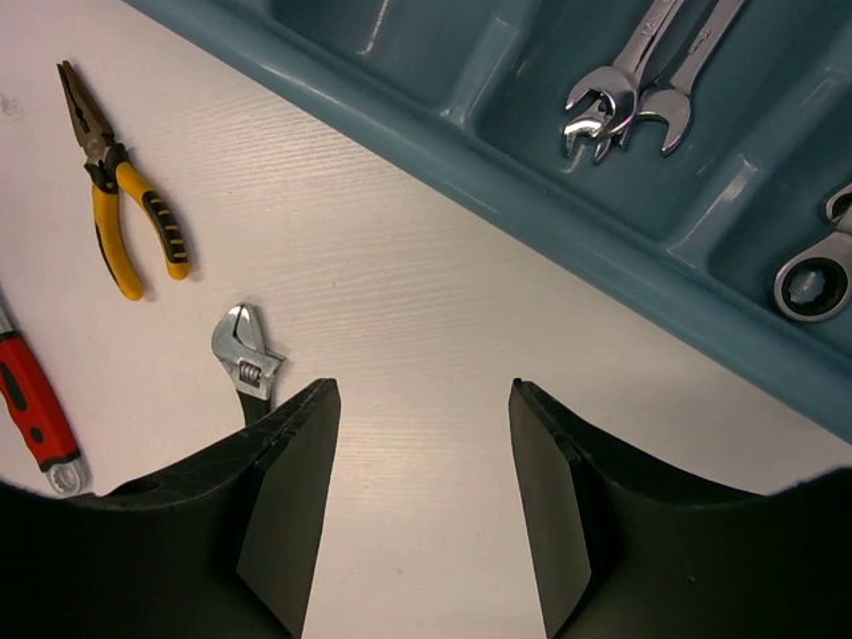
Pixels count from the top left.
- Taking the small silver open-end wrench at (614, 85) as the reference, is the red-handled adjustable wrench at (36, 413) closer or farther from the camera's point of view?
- Farther.
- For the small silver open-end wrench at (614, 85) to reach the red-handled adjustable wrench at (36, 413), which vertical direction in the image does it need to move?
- Down.
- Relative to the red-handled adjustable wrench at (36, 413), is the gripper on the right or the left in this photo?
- Right.
